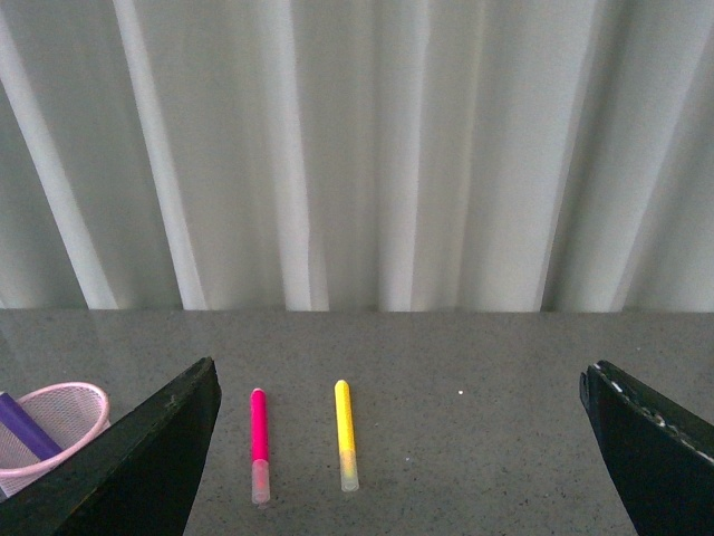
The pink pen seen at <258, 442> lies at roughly 43.7 cm from the camera.
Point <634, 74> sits 50.7 cm from the camera.
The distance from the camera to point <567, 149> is 53.3 cm.
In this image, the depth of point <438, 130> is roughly 54.8 cm.
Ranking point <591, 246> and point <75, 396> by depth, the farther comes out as point <591, 246>.
